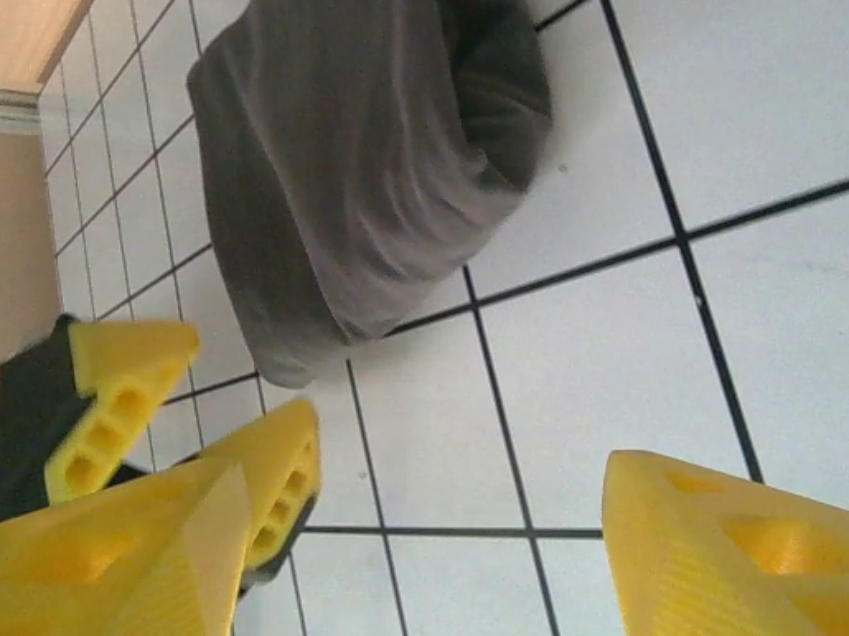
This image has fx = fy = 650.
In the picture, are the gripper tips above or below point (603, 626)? Above
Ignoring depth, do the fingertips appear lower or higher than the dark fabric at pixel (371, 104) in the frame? Lower
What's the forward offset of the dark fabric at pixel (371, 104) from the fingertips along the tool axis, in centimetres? 20.5 centimetres
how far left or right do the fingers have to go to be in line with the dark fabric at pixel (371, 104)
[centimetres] Left 1.9 centimetres
